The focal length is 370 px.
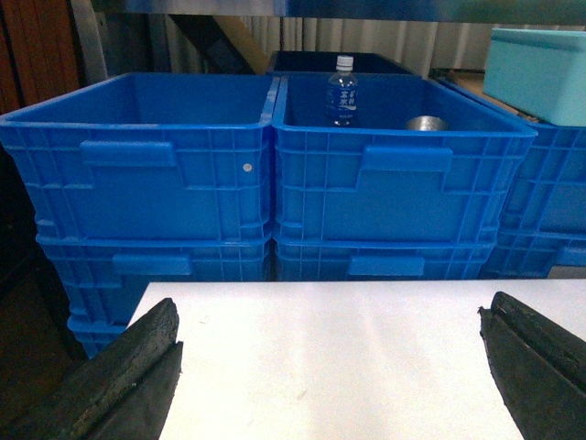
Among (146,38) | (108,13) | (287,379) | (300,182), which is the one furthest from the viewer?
(146,38)

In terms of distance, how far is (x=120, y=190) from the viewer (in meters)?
0.445

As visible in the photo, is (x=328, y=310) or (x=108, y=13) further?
(x=108, y=13)

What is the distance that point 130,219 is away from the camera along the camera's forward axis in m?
0.467

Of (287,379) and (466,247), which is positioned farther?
(466,247)

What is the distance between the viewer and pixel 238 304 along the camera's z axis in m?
0.466

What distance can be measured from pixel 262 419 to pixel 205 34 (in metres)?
1.141

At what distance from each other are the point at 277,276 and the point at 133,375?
467 mm

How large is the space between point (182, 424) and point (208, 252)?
219 millimetres

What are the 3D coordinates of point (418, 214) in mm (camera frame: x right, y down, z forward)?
(152, -19, 479)

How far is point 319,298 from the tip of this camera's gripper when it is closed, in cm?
38.6

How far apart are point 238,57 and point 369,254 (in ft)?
3.087

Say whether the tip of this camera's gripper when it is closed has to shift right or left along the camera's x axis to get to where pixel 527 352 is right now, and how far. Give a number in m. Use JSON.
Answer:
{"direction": "right", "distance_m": 0.041}

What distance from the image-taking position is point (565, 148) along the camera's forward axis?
47.5 cm

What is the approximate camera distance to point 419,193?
1.515ft

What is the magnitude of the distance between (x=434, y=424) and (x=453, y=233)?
25.1cm

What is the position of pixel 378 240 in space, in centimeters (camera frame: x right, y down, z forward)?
(10.5, 1.6, 50.0)

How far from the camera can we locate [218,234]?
482 millimetres

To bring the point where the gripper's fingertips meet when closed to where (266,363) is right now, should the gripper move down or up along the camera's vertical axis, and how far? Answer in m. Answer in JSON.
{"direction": "down", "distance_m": 0.120}

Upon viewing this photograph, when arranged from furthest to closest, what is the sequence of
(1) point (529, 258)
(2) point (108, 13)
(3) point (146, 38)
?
1. (3) point (146, 38)
2. (2) point (108, 13)
3. (1) point (529, 258)

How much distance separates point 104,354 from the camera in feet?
0.260

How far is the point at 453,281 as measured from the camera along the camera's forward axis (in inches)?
20.35

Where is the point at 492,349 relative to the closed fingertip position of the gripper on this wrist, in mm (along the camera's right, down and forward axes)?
(43, 10, -1)

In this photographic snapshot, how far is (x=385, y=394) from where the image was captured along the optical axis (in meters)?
0.362

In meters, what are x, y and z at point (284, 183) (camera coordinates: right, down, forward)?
(-0.021, -0.055, 0.457)

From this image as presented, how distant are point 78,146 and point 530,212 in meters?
0.594

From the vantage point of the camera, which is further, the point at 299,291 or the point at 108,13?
the point at 108,13
